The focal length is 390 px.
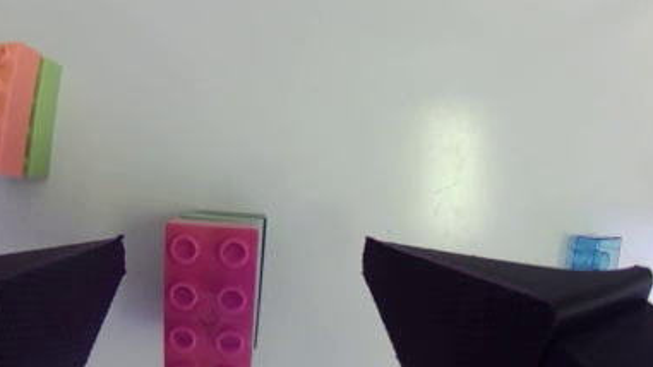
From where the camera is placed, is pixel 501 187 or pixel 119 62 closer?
pixel 119 62

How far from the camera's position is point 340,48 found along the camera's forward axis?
19.2cm

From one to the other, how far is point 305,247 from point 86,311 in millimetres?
120

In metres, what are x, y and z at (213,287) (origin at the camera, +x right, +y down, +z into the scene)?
(-0.036, 0.035, 0.122)

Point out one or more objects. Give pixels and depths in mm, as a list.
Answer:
- large red brick (216, 307): 122 mm

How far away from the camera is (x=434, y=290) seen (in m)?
0.083

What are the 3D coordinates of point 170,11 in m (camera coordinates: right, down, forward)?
(-0.079, -0.090, 0.178)

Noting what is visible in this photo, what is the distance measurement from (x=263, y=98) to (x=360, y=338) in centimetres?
13.4

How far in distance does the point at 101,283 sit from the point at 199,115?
11.0cm

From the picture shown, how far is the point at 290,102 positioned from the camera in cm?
18.9

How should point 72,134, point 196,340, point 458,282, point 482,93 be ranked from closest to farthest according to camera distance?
point 458,282 < point 196,340 < point 72,134 < point 482,93

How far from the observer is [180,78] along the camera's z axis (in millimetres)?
180

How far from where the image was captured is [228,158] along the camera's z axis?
184mm

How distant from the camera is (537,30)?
0.213 metres

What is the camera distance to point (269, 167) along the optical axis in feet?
0.615

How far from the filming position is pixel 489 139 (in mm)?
206

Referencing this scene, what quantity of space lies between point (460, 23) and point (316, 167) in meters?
0.119

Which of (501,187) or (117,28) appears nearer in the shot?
(117,28)
